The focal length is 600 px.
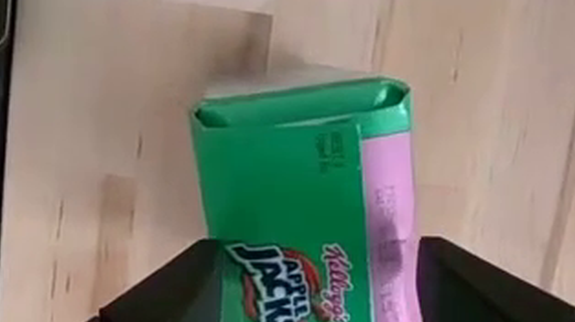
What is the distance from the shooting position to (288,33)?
0.22 metres

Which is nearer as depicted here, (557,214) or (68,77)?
(68,77)

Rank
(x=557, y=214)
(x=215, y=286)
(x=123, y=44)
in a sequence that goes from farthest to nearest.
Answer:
(x=557, y=214) → (x=123, y=44) → (x=215, y=286)

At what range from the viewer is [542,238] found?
24.5cm

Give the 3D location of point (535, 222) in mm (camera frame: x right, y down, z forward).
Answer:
(101, 25, 244)

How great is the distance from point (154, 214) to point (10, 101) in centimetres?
6.9

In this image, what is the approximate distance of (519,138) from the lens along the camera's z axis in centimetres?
23.7

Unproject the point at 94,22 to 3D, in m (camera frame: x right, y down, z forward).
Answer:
(-0.071, -0.051, 0.217)

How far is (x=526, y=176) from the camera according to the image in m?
0.24

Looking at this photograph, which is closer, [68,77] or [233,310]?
[233,310]

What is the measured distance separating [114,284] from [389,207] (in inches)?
6.24

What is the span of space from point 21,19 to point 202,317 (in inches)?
6.78

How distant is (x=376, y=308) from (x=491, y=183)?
14.4cm

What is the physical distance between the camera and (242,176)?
0.352 ft

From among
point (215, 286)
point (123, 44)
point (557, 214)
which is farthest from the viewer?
point (557, 214)

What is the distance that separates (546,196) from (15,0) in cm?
21.7

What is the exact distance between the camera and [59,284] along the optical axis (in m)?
0.23

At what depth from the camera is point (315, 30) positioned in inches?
8.81

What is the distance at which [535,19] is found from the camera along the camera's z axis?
0.23m

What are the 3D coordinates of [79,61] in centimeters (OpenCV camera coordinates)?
(-7.7, -3.7, 21.9)

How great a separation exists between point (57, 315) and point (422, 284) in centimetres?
18.1

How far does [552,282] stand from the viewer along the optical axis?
24.9cm
